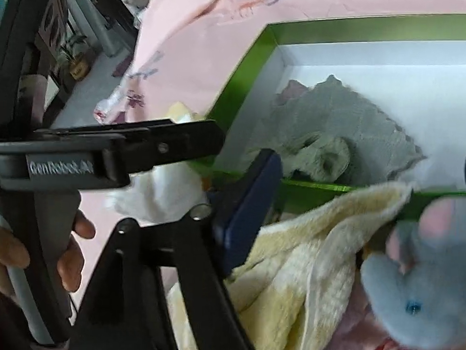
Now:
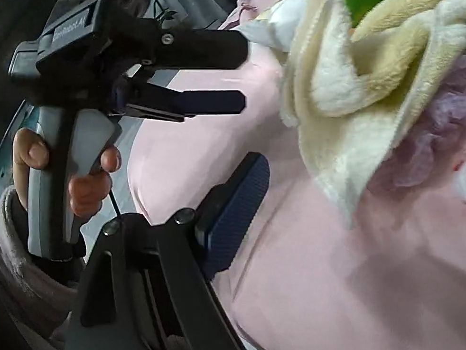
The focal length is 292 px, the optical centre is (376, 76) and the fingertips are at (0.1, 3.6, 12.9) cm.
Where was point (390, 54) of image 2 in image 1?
[267, 331]
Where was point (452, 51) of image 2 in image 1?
[328, 332]
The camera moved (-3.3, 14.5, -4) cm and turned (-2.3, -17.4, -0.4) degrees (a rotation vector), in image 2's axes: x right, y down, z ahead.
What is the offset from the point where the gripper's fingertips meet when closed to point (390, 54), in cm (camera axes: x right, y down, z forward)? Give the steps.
In image 1: (267, 331)
Lens distortion: too large to triangulate
Depth by eye ≈ 15.9 cm
Right of the camera = (x - centre x) * depth / focal length = (390 - 376) * 15.9 / 292 = 0.8 cm
Down from the camera = (y - centre y) * depth / focal length = (54 - 76) * 15.9 / 292 = -1.2 cm
Offset = (right, down, depth) - fingertips = (0.8, -1.2, 15.9) - (0.1, 3.6, 12.9) = (0.7, -4.8, 3.0) cm
Between the fingers? no
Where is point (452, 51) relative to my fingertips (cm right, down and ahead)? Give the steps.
In image 1: (328, 332)
Lens distortion: too large to triangulate
Depth by eye ≈ 15.8 cm
Right of the camera = (x - centre x) * depth / focal length = (452 - 376) * 15.8 / 292 = 4.1 cm
Down from the camera = (y - centre y) * depth / focal length = (51 - 76) * 15.8 / 292 = -1.4 cm
Offset = (right, down, depth) - fingertips = (4.1, -1.4, 15.8) - (0.1, 3.6, 12.9) = (4.0, -5.0, 2.9) cm
Between the fingers? no
